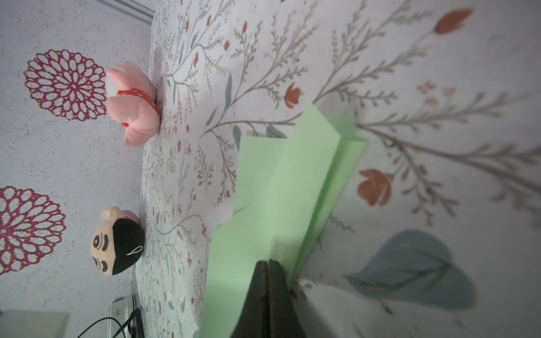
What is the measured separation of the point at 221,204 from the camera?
0.493ft

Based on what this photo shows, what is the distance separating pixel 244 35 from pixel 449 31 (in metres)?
0.118

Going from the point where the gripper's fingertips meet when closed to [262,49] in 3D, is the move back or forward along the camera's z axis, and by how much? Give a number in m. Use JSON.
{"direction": "forward", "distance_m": 0.023}

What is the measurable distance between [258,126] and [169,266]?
0.259m

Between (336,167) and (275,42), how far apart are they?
78 millimetres

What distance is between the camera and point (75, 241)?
54.1cm

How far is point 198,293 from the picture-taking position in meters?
0.179

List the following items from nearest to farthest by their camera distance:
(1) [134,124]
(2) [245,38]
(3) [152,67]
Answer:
(2) [245,38] → (1) [134,124] → (3) [152,67]

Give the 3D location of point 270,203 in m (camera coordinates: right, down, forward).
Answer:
(0.001, 0.020, 0.100)

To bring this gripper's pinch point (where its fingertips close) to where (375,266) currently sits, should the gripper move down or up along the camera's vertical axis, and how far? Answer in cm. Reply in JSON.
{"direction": "up", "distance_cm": 1.9}

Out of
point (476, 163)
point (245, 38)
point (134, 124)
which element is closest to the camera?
point (476, 163)

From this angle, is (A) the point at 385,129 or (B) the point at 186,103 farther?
(B) the point at 186,103

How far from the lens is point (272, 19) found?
11.0 centimetres

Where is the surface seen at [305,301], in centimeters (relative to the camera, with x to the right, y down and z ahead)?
(1.6, 5.7, 8.4)

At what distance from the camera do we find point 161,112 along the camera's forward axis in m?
0.371

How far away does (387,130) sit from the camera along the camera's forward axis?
6.1 centimetres

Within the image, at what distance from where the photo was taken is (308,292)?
0.083m

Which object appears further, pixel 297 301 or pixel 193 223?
pixel 193 223

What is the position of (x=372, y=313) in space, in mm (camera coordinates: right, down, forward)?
(34, 46, 63)

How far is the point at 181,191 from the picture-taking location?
0.238 metres

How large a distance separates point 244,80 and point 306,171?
0.273 ft

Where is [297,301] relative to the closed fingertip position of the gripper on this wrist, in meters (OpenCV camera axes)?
(0.014, 0.009, -0.007)

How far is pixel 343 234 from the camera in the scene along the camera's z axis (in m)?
0.072

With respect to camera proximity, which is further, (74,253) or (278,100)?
(74,253)

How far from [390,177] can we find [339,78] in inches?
1.61

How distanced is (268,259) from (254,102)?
0.088 meters

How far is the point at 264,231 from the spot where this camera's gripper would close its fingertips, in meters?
0.019
